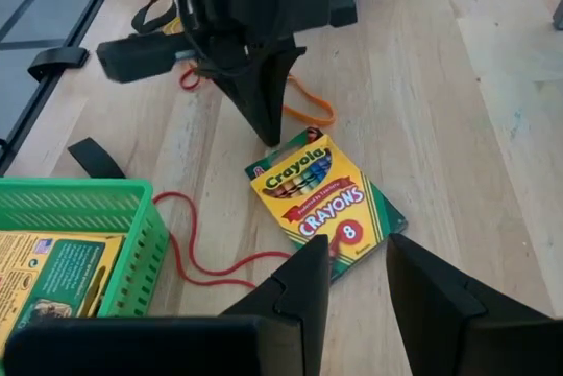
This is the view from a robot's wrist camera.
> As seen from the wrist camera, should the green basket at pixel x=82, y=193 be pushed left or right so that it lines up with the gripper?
right
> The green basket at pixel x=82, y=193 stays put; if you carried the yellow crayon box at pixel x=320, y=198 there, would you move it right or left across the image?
left
